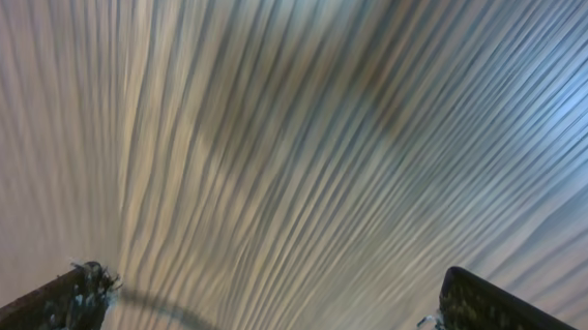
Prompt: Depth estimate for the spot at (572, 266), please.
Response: 13.4 cm

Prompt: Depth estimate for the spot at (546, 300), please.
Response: 14.7 cm

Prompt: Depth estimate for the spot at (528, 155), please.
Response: 11.3 cm

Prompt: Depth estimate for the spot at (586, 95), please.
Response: 9.9 cm

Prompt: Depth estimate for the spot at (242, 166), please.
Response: 14.1 cm

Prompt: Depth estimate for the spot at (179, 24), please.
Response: 11.2 cm

